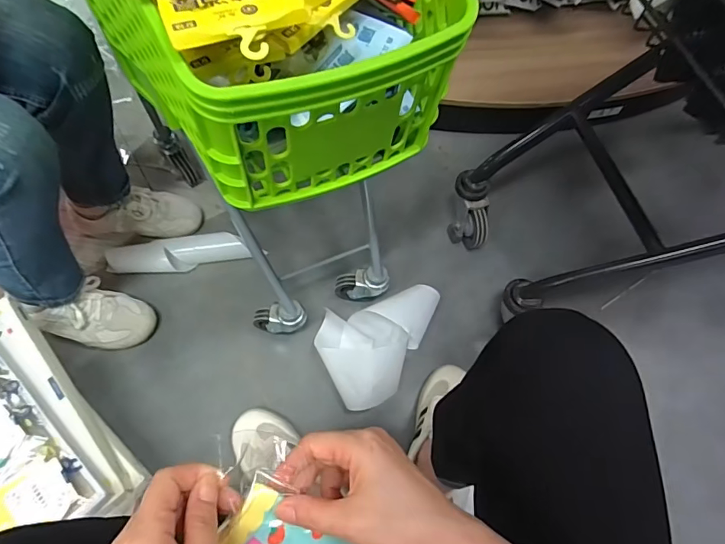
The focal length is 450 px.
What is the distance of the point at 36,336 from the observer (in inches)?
25.59

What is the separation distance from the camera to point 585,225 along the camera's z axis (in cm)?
101.0

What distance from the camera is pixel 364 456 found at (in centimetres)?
28.1

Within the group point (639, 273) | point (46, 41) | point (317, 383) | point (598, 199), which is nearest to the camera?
point (46, 41)

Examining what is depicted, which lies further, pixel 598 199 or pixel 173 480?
pixel 598 199

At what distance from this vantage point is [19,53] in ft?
1.666

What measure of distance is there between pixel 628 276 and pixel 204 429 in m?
0.833

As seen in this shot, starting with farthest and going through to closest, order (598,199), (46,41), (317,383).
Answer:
(598,199)
(317,383)
(46,41)

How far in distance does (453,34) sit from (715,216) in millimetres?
1127

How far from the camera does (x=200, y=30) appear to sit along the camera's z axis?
0.291 meters

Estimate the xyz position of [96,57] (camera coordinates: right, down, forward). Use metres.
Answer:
(-0.342, -0.276, 0.582)

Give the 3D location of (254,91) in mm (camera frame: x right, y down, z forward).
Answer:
(-75, -125, 313)

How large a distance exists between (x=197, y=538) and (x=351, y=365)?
0.507 meters

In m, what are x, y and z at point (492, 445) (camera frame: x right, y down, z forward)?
(0.113, 0.150, 0.395)

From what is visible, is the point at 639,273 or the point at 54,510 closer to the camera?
the point at 54,510

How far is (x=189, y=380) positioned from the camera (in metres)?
0.784

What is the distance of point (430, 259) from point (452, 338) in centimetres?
17.1

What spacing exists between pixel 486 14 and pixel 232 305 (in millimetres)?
968

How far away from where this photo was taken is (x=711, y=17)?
0.373 m

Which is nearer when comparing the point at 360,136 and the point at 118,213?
the point at 360,136

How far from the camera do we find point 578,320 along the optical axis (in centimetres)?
37.2

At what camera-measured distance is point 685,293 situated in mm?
911

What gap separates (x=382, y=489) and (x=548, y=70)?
106.2 cm
